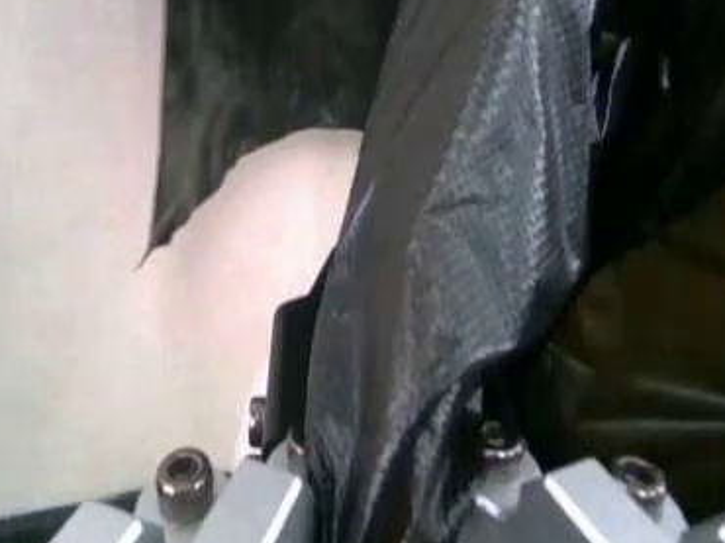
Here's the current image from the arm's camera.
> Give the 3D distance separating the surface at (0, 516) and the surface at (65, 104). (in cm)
27.2 cm
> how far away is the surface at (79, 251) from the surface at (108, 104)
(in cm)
8.0 cm
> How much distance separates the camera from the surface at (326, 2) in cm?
37.2 cm
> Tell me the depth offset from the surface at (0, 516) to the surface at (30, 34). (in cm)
-14.4 cm
